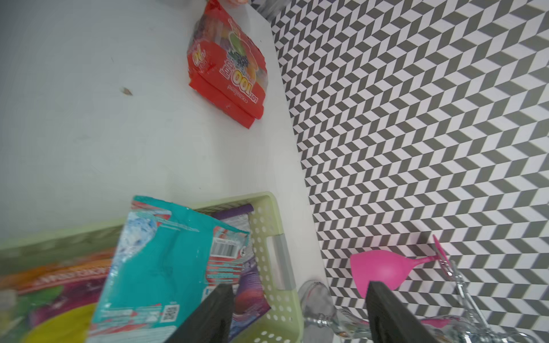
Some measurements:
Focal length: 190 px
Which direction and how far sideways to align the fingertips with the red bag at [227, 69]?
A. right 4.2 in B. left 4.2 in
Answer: B
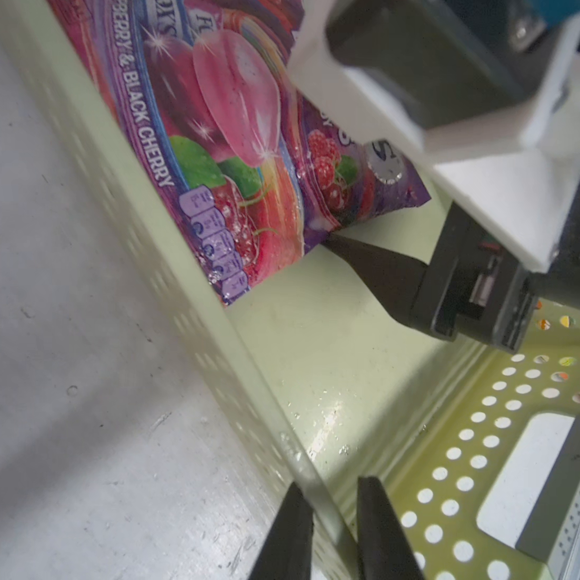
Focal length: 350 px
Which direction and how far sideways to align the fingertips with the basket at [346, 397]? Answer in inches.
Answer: Right 0.7 in.
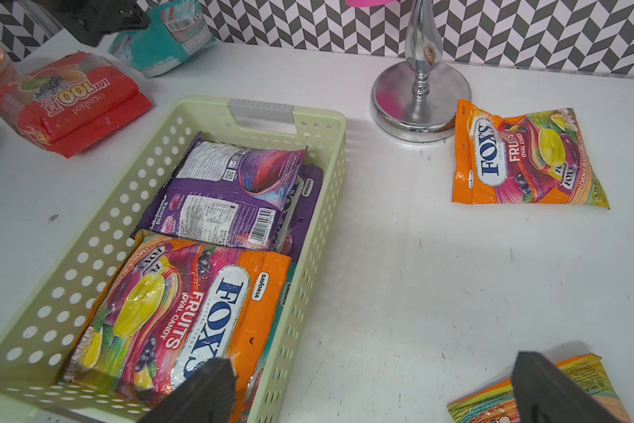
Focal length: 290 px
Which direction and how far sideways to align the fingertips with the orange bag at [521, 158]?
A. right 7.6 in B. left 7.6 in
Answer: A
